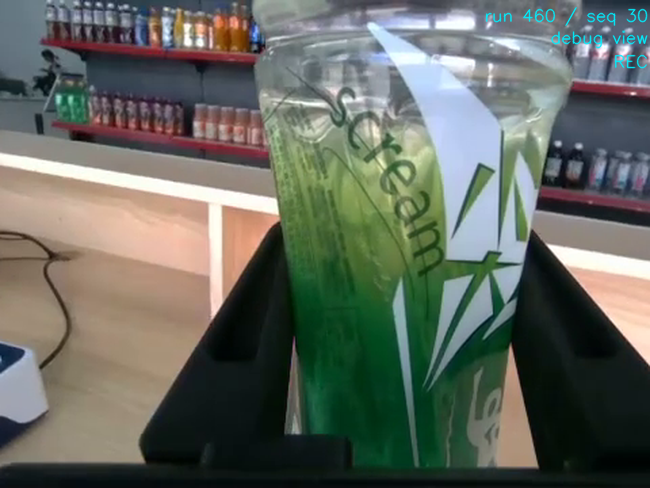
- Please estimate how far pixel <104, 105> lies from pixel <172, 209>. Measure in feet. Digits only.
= 6.5
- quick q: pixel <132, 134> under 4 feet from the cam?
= No.
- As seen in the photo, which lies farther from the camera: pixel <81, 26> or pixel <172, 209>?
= pixel <81, 26>
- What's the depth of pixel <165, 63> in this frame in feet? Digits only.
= 7.8
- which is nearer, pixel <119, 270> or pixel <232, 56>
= pixel <119, 270>
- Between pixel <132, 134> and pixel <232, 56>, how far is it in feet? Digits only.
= 2.2
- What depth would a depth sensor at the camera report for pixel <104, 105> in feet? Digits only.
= 7.6
